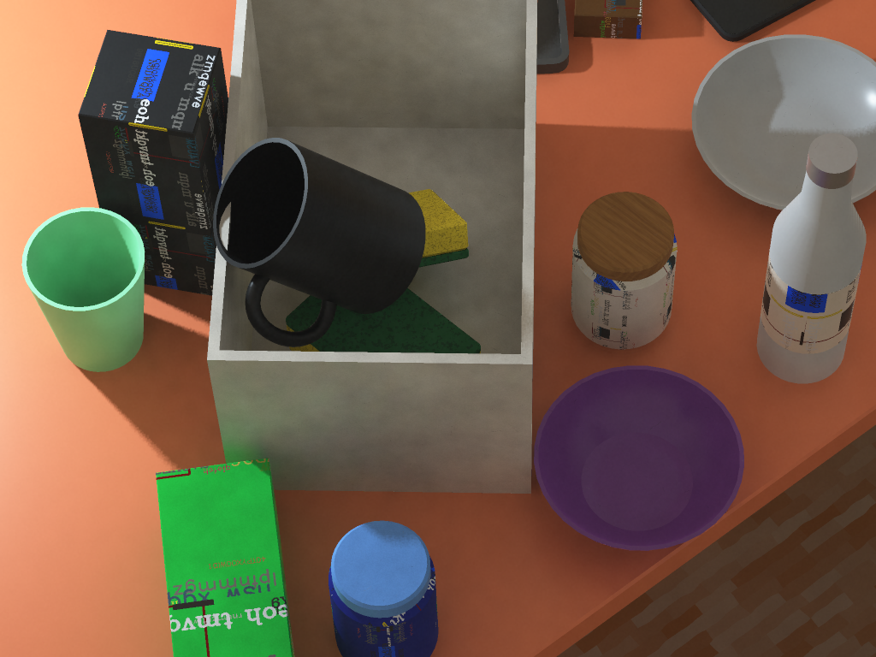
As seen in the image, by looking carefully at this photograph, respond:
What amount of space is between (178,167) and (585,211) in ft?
0.886

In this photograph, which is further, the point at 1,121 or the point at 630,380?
the point at 1,121

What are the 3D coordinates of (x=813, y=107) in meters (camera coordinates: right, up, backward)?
(0.270, 0.159, -2.028)

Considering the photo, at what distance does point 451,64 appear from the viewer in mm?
1962

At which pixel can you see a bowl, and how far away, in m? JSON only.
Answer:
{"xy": [639, 458], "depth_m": 1.884}

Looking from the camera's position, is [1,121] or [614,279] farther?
[1,121]

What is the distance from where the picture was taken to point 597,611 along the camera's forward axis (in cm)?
183.5

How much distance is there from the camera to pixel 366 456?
183.9 centimetres

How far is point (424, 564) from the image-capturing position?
68.36 inches

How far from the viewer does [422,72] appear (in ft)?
6.465

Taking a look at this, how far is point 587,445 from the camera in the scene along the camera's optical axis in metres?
1.886

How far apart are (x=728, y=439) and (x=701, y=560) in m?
0.811

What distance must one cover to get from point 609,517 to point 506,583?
82 mm

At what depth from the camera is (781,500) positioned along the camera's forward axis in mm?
2685

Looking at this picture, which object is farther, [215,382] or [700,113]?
[700,113]

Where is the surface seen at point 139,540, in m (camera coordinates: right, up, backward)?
(-0.197, -0.140, -1.866)

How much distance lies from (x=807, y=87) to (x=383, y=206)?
401mm

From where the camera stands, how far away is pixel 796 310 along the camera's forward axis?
6.031 ft
